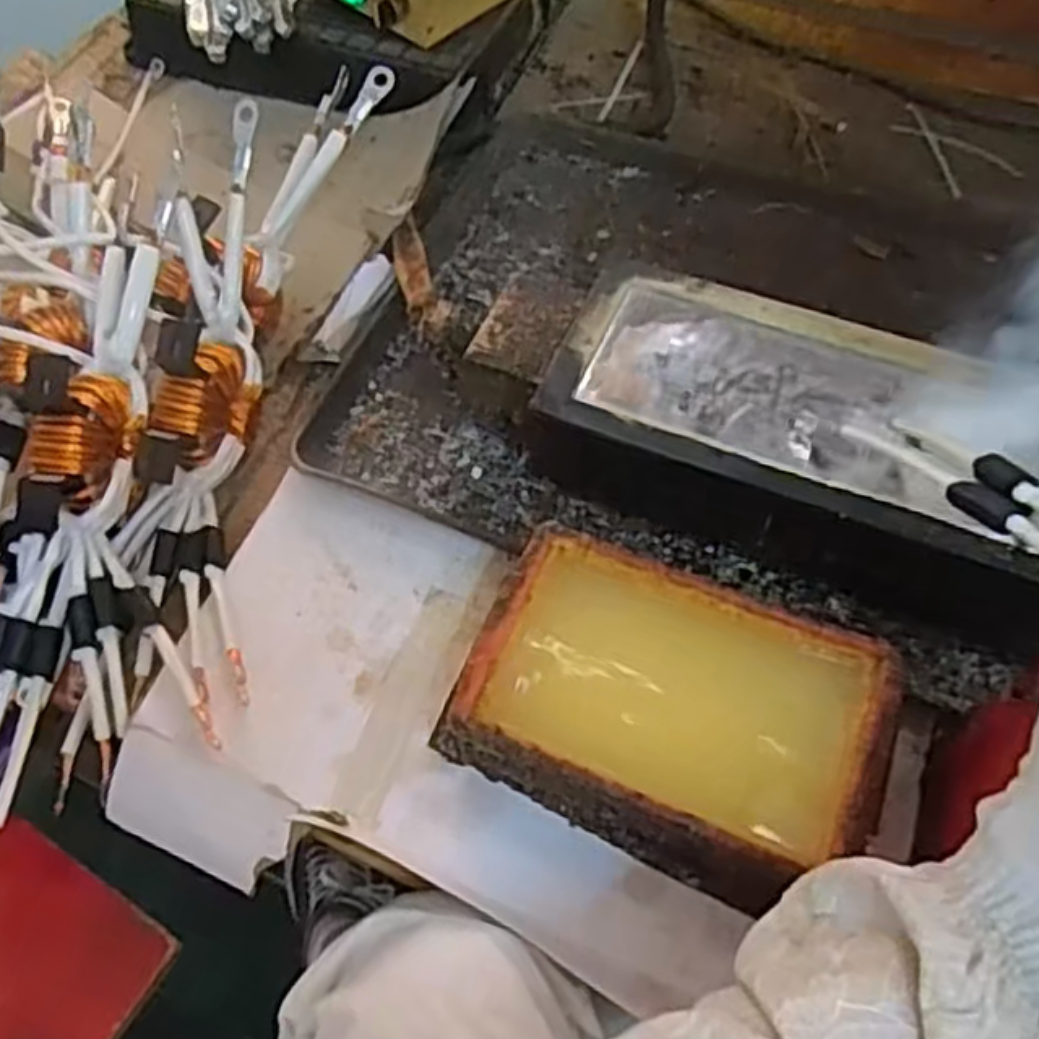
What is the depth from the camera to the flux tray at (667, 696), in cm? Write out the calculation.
Edge pixels: (489, 614), (880, 813)
Physical span across the line of sight ≈ 22.9 cm
Span in the image = √((880 - 489)² + (813 - 614)²) = 439 px
Focal length ≈ 1010 px
Depth = focal length × physical span / span in the image = 1010 × 22.9 / 439 = 52.7 cm
